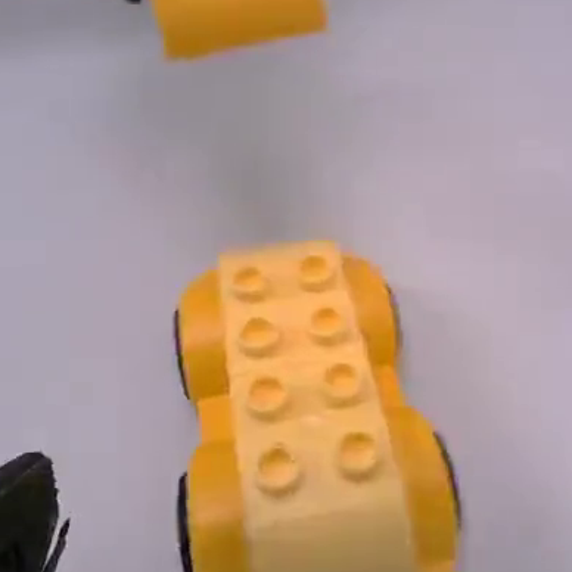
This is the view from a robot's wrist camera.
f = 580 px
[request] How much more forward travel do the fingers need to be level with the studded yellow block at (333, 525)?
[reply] 0.010 metres
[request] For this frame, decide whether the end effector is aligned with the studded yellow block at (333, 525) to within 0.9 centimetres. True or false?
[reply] False
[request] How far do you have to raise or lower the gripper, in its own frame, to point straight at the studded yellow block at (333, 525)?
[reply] 0.022 metres down
